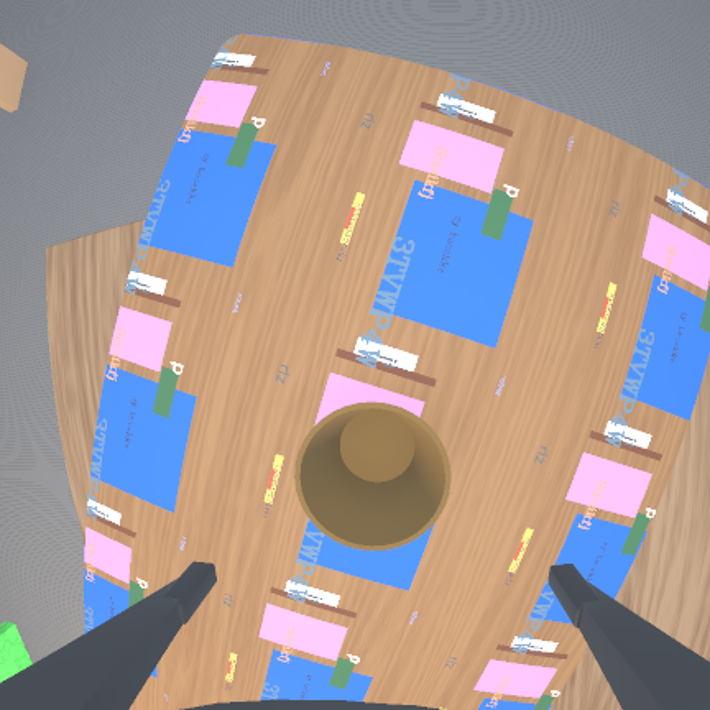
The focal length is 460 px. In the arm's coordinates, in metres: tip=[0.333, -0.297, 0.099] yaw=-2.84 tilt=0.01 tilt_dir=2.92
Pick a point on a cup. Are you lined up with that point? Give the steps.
Cup: pixel (372, 475)
Going straight down, the gripper lands at: (387, 451)
Error right in the image ≈ -0.010 m
Error up in the image ≈ -0.017 m
Image right, in the arm's axes = (cos(yaw), sin(yaw)) = (cos(-2.84), sin(-2.84)) = (-0.955, -0.297)
Image up, in the arm's axes = (-sin(yaw), cos(yaw)) = (0.297, -0.955)
Move = error right × image right + error up × image up = -0.010 × (-0.955, -0.297) + (-0.017) × (0.297, -0.955) = (0.005, 0.019) m
Goal = tip + move = (0.333, -0.297) + (0.005, 0.019) = (0.338, -0.278) m
Length of the move = √(0.005² + 0.019²) = 0.01965 m
Lined up (within 0.02 m)? 0.01965 < 0.02, so yes
